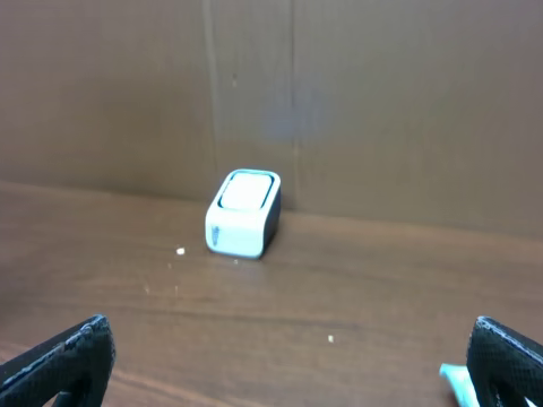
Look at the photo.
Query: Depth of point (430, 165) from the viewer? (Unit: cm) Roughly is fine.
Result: 55
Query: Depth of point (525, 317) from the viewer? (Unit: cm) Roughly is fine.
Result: 40
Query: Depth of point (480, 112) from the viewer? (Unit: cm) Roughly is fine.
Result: 50
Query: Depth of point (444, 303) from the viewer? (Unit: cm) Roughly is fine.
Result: 43
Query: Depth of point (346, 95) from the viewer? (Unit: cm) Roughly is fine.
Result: 55
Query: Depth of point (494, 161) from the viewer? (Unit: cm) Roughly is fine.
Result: 52
